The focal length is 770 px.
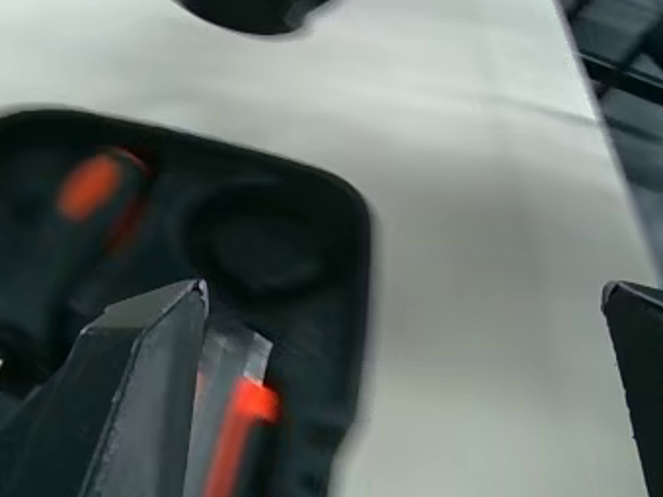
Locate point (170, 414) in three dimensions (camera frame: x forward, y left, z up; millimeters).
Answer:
(84, 18, -18)

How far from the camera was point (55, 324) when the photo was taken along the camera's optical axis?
198 mm

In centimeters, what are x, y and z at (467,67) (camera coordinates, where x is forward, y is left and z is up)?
(38.1, -6.7, 9.0)

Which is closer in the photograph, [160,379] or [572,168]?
[160,379]

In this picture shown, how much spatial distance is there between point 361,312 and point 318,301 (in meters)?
0.014

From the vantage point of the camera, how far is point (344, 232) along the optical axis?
24.1 cm

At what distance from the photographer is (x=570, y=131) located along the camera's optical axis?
1.162 feet

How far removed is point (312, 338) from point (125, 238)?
6.4 centimetres

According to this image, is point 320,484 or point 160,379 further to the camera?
point 320,484

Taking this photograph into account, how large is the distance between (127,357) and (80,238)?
155 mm

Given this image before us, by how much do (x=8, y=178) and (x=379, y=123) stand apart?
15.2cm

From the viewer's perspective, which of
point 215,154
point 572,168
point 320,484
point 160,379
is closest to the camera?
point 160,379

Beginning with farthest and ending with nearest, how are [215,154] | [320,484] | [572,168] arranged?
[572,168]
[215,154]
[320,484]

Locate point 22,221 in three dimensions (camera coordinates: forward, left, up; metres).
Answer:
(0.226, 0.090, 0.008)

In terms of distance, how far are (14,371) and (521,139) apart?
23.6 cm

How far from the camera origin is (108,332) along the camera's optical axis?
8.0 cm

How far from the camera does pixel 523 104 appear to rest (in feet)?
1.198

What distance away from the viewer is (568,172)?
1.078 ft

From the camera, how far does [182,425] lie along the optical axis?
0.089m

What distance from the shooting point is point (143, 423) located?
0.241 feet

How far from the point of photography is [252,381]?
19.3 cm

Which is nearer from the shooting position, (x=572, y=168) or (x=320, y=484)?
(x=320, y=484)

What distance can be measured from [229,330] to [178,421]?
0.119 m
